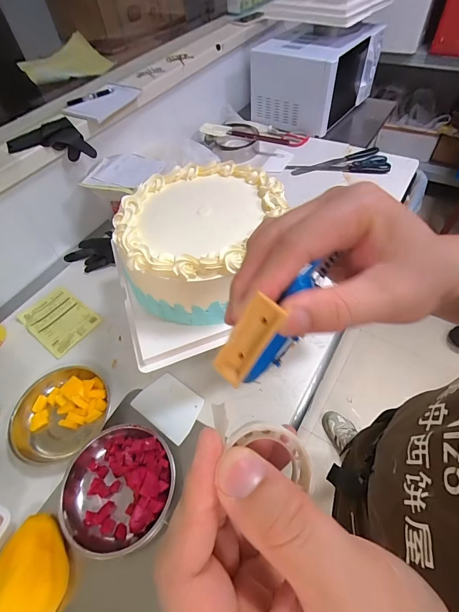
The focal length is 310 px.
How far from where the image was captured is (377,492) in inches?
13.19

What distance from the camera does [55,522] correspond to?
1.647ft

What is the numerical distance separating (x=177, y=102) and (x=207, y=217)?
71.3cm

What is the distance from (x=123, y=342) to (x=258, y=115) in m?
1.018

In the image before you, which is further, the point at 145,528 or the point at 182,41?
the point at 182,41

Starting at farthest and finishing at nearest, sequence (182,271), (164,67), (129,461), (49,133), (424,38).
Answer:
(424,38) → (164,67) → (49,133) → (129,461) → (182,271)

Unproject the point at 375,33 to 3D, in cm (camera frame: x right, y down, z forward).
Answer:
(48.8, -90.8, 104.3)

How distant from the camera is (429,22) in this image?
131.1 cm

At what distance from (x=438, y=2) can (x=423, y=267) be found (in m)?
1.772

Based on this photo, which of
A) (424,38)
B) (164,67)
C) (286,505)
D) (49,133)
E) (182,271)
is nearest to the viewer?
(286,505)

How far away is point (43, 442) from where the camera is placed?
1.960 ft

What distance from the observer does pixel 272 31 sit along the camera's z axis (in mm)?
1089

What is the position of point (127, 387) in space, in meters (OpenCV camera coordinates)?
(-0.214, 0.170, 0.655)

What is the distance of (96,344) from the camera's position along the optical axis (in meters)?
0.718

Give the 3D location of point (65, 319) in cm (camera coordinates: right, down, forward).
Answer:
(-39.7, 3.4, 75.9)

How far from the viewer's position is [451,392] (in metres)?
0.315

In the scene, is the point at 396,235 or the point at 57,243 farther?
the point at 57,243

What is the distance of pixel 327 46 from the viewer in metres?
1.010

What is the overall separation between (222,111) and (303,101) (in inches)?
12.17

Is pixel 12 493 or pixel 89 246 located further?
pixel 89 246

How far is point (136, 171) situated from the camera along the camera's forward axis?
2.744 feet

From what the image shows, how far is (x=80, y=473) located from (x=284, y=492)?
1.886ft

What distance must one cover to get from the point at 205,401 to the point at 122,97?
2.867 ft
